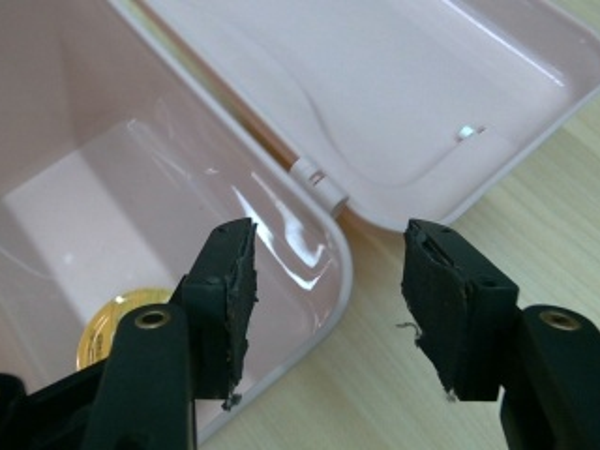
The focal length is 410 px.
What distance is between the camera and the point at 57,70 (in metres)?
0.226

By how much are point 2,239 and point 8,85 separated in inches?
3.93

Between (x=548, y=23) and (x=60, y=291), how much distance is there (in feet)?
1.002

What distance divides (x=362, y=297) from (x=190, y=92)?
153 millimetres

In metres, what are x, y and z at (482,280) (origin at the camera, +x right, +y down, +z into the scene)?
(0.032, 0.010, 0.072)

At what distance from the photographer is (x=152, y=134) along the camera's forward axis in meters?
0.281

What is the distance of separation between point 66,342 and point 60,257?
5.3 centimetres

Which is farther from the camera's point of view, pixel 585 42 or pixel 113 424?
pixel 585 42

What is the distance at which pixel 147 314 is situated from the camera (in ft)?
0.229

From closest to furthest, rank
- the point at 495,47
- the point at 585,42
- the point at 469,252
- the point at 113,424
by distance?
1. the point at 113,424
2. the point at 469,252
3. the point at 585,42
4. the point at 495,47

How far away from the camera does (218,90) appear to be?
158mm

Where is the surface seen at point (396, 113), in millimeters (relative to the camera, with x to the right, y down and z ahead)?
(46, -54, 196)

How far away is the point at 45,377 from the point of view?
228 millimetres

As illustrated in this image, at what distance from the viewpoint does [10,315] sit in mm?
241

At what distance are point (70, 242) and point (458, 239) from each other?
24.7 centimetres

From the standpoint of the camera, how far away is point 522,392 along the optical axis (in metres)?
0.065

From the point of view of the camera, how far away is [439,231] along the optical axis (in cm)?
9.2

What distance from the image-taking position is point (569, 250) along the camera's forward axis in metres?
0.256

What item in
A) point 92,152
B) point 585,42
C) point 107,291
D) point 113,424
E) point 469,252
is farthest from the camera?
point 92,152

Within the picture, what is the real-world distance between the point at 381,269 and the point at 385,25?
5.48 inches

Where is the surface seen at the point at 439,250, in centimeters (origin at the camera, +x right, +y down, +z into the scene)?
(2.9, 0.5, 8.5)

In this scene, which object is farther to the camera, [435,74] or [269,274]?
[269,274]

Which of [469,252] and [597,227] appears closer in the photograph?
[469,252]
